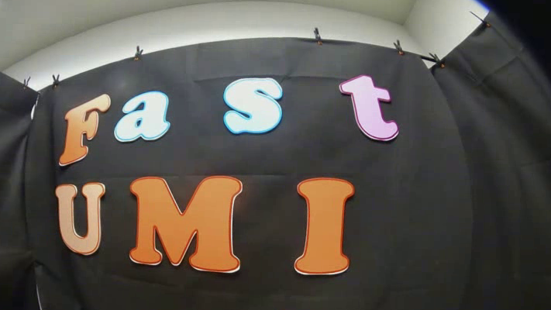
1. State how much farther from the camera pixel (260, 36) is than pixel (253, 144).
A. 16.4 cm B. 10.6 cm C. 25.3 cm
A
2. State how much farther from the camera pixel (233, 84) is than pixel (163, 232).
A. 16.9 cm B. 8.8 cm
A
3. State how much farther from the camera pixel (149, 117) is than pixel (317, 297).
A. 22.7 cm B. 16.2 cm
B
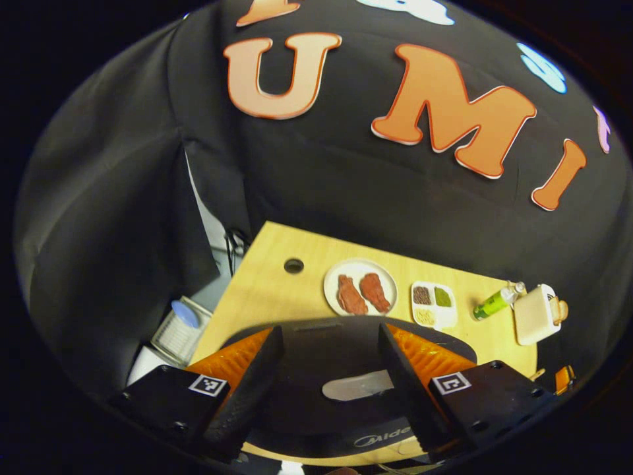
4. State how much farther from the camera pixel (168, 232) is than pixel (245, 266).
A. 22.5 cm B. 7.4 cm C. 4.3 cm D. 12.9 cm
D
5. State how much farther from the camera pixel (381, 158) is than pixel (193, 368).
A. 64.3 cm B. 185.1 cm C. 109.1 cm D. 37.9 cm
D
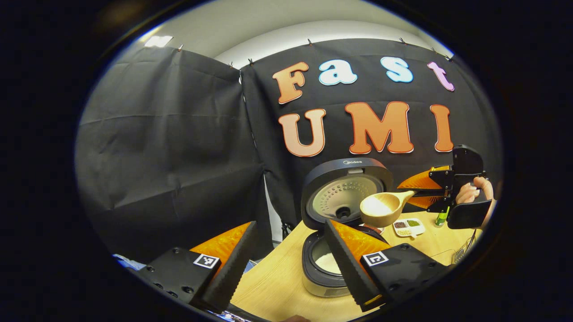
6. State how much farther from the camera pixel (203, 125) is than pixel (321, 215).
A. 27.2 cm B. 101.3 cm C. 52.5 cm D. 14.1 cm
A
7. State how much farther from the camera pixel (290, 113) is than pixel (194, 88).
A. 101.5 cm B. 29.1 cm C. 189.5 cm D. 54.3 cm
B
